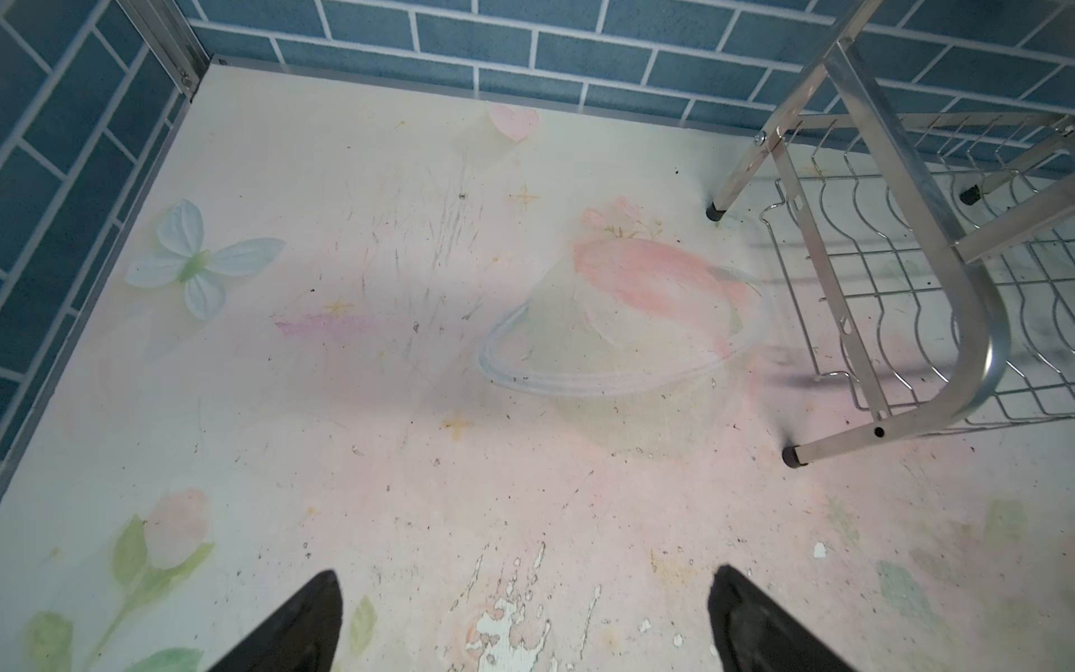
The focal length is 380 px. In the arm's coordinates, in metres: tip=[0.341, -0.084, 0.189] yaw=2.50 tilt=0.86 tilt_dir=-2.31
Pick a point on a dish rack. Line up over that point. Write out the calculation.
Dish rack: pixel (935, 248)
Spot straight below the gripper: (494, 540)
Gap right in the picture ≈ 0.211 m
Gap up in the picture ≈ 0.132 m
Picture right, in the arm's axes = (cos(yaw), sin(yaw)) = (cos(2.50), sin(2.50)) = (-0.801, 0.598)
Picture up, in the arm's axes = (-sin(yaw), cos(yaw)) = (-0.598, -0.801)
Move = gap right * picture right + gap up * picture up = 0.211 * (-0.801, 0.598) + 0.132 * (-0.598, -0.801) = (-0.248, 0.020) m
Goal = tip + move = (0.341, -0.084) + (-0.248, 0.020) = (0.093, -0.064) m
Length of the move = sqrt((-0.248)^2 + 0.020^2) = 0.249 m
Lined up already (within 0.02 m)? 0.249 >= 0.02, so no
